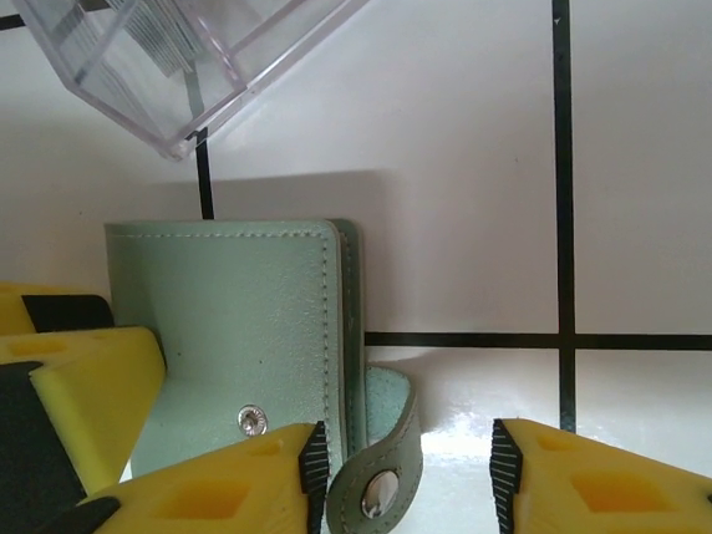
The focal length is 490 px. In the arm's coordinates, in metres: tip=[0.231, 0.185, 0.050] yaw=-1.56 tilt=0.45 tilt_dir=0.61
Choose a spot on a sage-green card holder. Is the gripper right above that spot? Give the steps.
Sage-green card holder: at (250, 304)
Where the gripper would land: (447, 378)
Gap right in the picture ~ -0.047 m
Gap up in the picture ~ 0.022 m
Picture right, in the arm's axes = (cos(yaw), sin(yaw)) = (cos(-1.56), sin(-1.56)) = (0.011, -1.000)
Picture up, in the arm's axes = (-sin(yaw), cos(yaw)) = (1.000, 0.011)
Move = gap right * picture right + gap up * picture up = -0.047 * (0.011, -1.000) + 0.022 * (1.000, 0.011) = (0.021, 0.047) m
New position = tip + move = (0.231, 0.185) + (0.021, 0.047) = (0.252, 0.232) m
Length of the move = sqrt(0.021**2 + 0.047**2) = 0.051 m
Lined up (within 0.02 m)? 0.051 >= 0.02, so no
